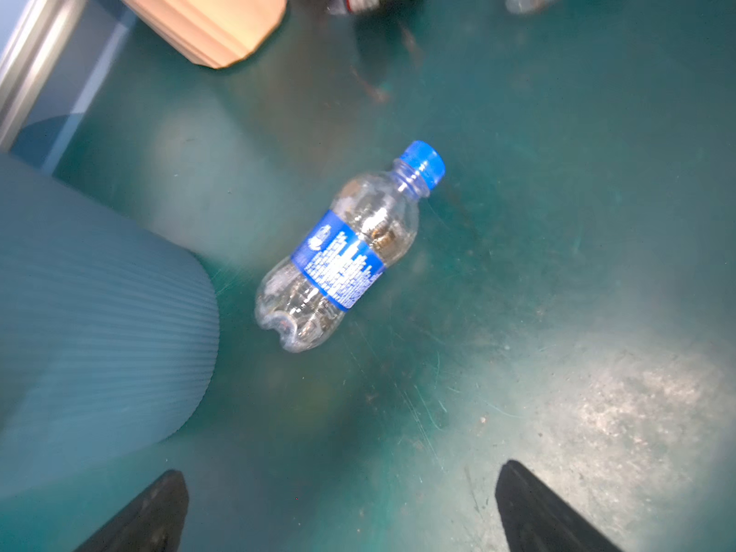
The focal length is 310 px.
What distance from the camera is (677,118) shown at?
0.724ft

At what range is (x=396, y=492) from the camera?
0.683 ft

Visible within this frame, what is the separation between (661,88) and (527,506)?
0.865 feet

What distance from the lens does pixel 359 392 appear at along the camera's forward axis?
0.230m

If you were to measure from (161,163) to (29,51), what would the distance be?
169 mm

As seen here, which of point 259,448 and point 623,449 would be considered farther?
point 259,448

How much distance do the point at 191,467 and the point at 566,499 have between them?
0.939 ft

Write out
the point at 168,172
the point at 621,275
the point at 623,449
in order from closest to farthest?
1. the point at 623,449
2. the point at 621,275
3. the point at 168,172

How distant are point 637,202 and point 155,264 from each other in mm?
331

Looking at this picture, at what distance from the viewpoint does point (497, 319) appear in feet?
0.717

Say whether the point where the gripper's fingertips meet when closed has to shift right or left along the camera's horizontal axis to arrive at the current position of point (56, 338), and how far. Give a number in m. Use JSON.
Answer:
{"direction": "left", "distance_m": 0.144}

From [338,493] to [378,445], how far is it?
46 mm

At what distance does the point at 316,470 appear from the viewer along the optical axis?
22.5cm

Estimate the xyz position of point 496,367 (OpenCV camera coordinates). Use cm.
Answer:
(8.4, 5.8, 21.2)

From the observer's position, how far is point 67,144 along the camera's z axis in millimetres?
397

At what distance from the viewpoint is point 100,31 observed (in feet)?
1.233

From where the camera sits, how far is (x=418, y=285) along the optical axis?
0.237m

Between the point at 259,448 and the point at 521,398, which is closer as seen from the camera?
the point at 521,398

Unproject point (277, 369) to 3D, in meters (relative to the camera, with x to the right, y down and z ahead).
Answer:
(-0.078, 0.075, 0.250)

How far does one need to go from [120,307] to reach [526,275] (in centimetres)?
26.2

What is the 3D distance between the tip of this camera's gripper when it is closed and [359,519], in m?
0.160

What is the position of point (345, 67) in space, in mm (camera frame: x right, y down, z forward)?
(-23, -176, 297)

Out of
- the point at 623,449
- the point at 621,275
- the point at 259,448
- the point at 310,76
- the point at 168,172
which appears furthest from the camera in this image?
the point at 168,172

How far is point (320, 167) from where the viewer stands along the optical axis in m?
0.282

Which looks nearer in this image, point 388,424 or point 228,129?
point 388,424

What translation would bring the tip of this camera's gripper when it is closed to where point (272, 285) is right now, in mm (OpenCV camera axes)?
(-54, -52, 111)

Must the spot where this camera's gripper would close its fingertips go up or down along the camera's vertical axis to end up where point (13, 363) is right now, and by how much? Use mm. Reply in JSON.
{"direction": "up", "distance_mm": 24}
